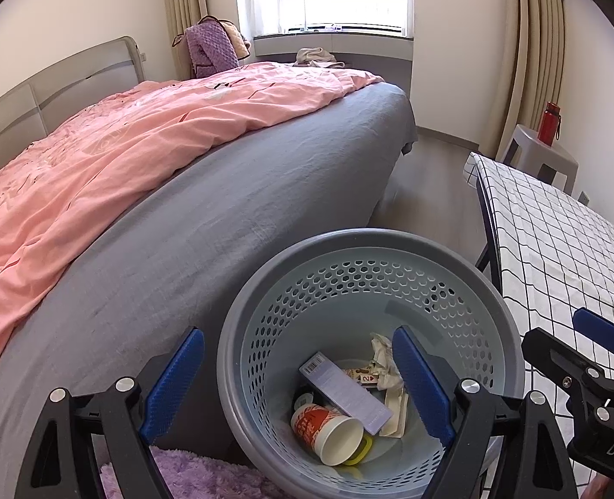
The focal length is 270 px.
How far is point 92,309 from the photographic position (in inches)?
7.47

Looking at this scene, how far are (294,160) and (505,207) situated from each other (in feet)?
1.14

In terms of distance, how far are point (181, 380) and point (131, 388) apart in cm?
2.4

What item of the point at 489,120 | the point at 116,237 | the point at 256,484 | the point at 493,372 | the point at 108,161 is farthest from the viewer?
the point at 489,120

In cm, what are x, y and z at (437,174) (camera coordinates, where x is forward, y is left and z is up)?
(137.8, -76.4, 44.5)

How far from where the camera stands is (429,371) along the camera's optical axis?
0.08 metres

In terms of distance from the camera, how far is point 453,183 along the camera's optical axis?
1323 millimetres

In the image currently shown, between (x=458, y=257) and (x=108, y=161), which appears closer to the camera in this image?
(x=458, y=257)

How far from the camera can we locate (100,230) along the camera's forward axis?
26.1 centimetres

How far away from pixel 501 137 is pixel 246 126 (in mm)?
1722

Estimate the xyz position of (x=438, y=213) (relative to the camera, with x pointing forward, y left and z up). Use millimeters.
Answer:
(1136, -620, 178)

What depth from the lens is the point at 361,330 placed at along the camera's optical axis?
0.37m

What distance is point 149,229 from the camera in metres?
0.27

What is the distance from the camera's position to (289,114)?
0.48 metres

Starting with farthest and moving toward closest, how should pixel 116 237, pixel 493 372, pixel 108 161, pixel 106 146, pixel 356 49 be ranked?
1. pixel 356 49
2. pixel 106 146
3. pixel 108 161
4. pixel 116 237
5. pixel 493 372

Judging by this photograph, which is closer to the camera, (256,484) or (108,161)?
(256,484)

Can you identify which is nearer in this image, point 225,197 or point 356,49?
point 225,197

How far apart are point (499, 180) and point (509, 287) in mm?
285

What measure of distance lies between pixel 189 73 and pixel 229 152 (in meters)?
1.65

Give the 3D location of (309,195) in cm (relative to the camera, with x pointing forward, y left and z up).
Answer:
(36.6, -0.4, 7.6)

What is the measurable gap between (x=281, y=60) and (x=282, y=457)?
8.617 ft

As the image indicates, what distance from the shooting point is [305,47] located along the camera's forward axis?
1.81 metres

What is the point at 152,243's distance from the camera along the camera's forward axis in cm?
25.4
